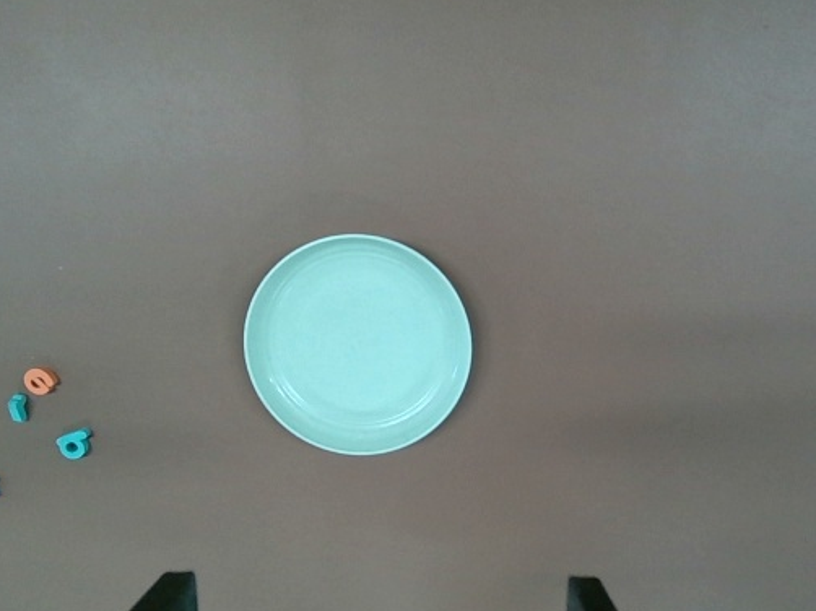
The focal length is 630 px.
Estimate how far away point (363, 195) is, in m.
0.539
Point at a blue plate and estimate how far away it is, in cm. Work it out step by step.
Location: (358, 342)
Opposite edges: (246, 344), (470, 344)
Size in the image = 470 − 246 = 224 px
Physical size ≈ 19.8 cm
Distance from the camera = focal length × physical size / size in the image = 630 × 19.8 / 224 = 55.7 cm
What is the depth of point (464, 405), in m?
0.588
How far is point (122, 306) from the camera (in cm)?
57.0
